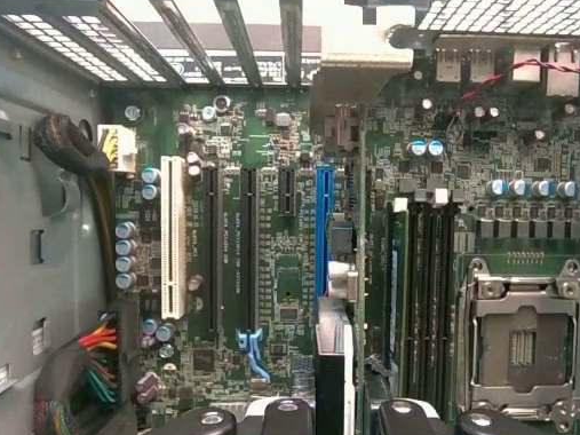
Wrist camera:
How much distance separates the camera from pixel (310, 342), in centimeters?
25.2 centimeters
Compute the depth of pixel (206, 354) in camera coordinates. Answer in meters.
0.253 meters
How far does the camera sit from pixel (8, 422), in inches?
6.9 inches
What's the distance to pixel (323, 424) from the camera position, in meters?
0.121 meters
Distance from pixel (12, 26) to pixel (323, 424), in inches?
6.7 inches
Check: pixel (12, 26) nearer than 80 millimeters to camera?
Nope
